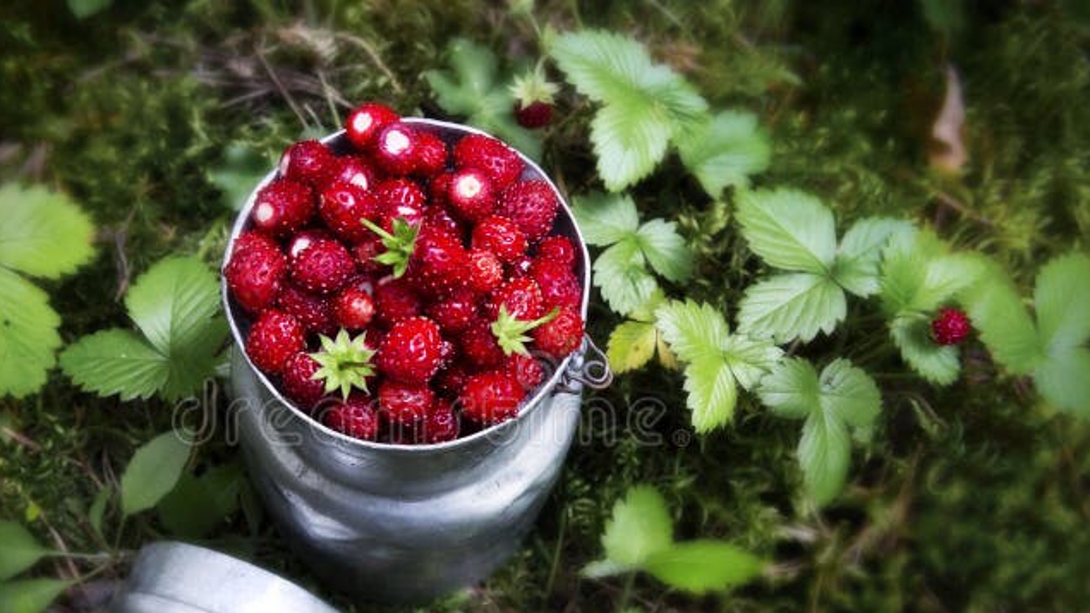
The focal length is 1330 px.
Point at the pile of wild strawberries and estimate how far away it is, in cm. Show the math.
Location: (404, 282)
Endpoints: (236, 241), (582, 323)
Span in pixels = sqrt((582 - 236)**2 + (323 - 241)**2) = 356 px
True span ~ 9.5 cm
Distance = focal length * true span / span in pixels = 1330 * 9.5 / 356 = 35.5 cm
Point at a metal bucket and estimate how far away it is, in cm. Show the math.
Location: (409, 486)
Endpoints: (278, 524), (605, 370)
Span in pixels = sqrt((605 - 278)**2 + (524 - 370)**2) = 361 px
True span ~ 10.8 cm
Distance = focal length * true span / span in pixels = 1330 * 10.8 / 361 = 39.8 cm
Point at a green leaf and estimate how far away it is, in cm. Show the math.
Location: (627, 102)
Endpoints: (584, 31), (663, 158)
Span in pixels = sqrt((663 - 584)**2 + (158 - 31)**2) = 150 px
True span ~ 5.0 cm
Distance = focal length * true span / span in pixels = 1330 * 5.0 / 150 = 44.3 cm
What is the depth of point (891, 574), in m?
0.476
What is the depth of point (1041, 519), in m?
0.483
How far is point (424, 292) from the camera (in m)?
0.351
